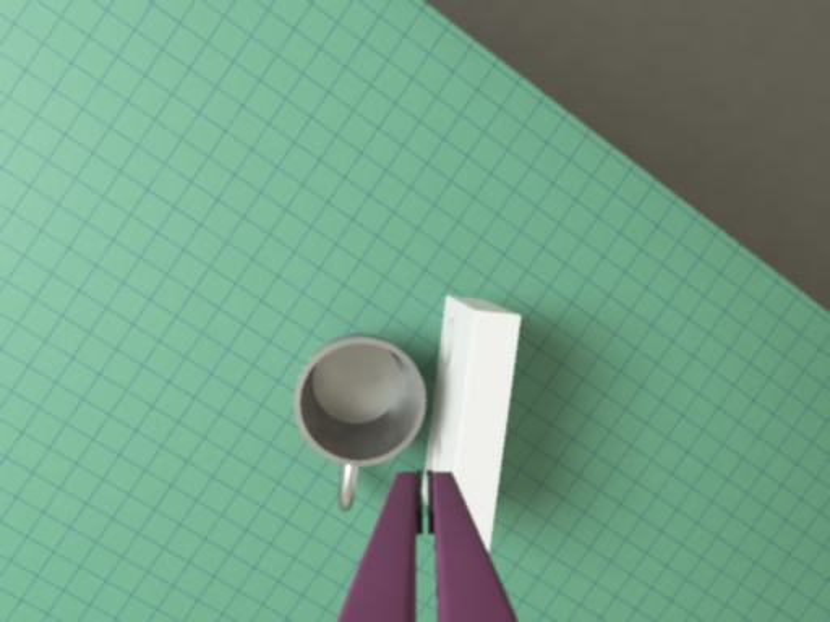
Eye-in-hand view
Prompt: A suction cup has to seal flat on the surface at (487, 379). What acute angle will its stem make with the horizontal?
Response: about 90°

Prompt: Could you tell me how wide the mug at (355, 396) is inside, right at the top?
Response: about 7 cm

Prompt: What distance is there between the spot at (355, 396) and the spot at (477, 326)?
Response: about 13 cm

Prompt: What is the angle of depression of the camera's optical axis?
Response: about 81°

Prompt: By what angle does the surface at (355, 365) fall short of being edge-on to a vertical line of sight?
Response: about 90°

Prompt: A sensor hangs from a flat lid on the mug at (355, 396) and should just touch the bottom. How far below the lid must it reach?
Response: about 6 cm

